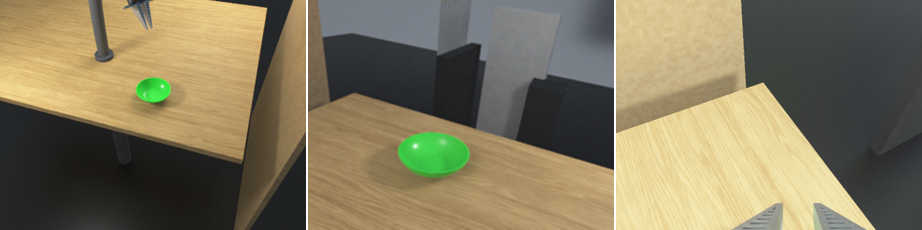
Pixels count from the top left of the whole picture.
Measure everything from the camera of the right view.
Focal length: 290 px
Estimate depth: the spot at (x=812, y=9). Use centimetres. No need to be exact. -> 264 centimetres.
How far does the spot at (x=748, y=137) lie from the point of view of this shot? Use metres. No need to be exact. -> 0.56 metres.
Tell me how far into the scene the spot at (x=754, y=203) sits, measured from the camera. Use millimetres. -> 470 millimetres.
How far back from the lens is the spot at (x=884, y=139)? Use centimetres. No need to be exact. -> 152 centimetres.
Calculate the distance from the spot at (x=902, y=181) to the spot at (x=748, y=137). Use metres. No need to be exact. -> 1.27 metres.
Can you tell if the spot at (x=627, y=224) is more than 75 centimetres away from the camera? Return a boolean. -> False
